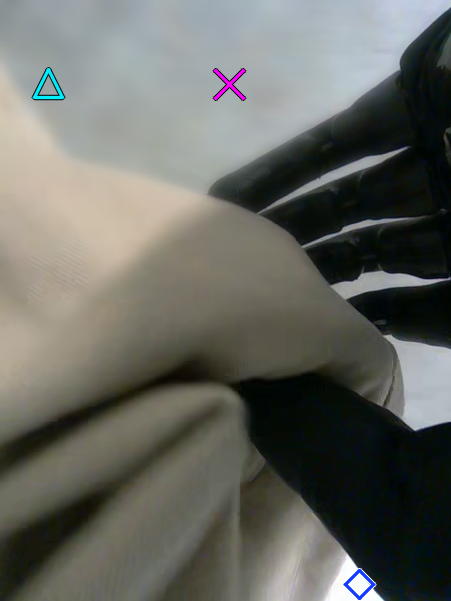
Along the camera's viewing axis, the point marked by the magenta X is 469 mm out.
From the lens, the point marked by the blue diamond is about 393 mm away.
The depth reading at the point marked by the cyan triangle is 441 mm.
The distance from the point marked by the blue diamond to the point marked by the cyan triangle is 665 mm.
